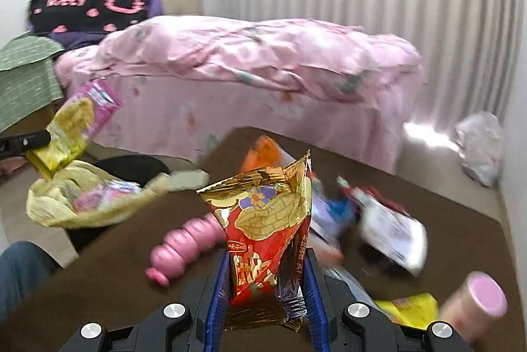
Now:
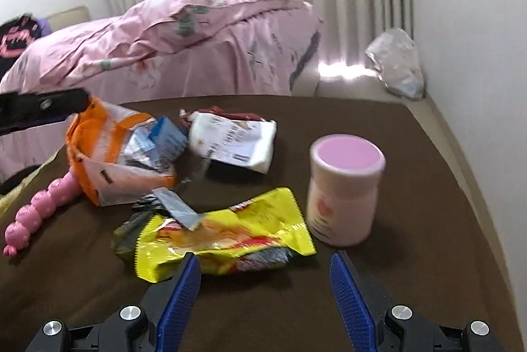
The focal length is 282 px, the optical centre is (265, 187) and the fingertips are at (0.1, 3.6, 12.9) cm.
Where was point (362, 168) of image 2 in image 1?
[494, 309]
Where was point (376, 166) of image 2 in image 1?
[500, 309]
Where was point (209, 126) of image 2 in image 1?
[380, 217]
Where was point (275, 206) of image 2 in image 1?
[424, 310]
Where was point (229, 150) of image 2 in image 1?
[392, 245]
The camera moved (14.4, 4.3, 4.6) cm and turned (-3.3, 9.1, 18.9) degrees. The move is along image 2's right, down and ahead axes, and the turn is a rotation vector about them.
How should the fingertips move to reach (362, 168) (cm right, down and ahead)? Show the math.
Match in image 1: (494, 309)
Lens distortion: too large to triangulate
Depth by eye: about 16.8 cm
Right of the camera: about 6.1 cm
Down from the camera: about -1.2 cm
From the fingertips = (right, down, depth) - fingertips = (6.1, -1.2, 16.8) - (0.1, 3.6, 12.9) = (6.0, -4.8, 3.9) cm
Between the fingers? no
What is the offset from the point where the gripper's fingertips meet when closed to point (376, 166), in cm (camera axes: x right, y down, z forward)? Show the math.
Match in image 1: (500, 309)
Lens distortion: too large to triangulate
Depth by eye: about 16.9 cm
Right of the camera: about 7.0 cm
Down from the camera: about -1.4 cm
From the fingertips = (right, down, depth) - fingertips = (7.0, -1.4, 16.9) - (0.1, 3.6, 12.9) = (6.9, -5.0, 4.0) cm
Between the fingers? no
